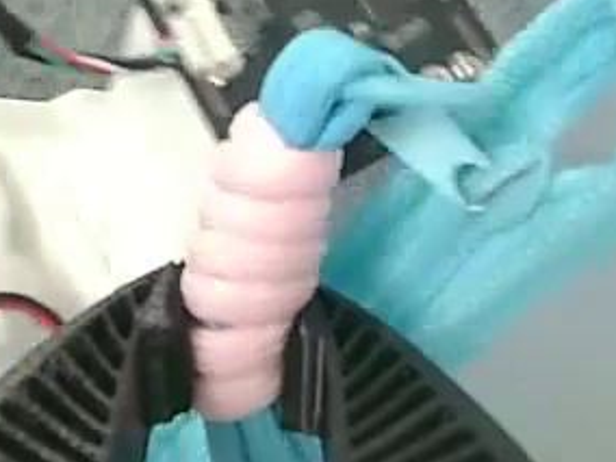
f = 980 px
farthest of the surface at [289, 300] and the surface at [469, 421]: surface at [289, 300]
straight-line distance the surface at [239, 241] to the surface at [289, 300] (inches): 0.4
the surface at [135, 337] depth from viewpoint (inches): 4.6
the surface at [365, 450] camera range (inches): 4.0
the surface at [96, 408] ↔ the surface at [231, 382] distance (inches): 0.9
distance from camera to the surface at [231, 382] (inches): 5.0
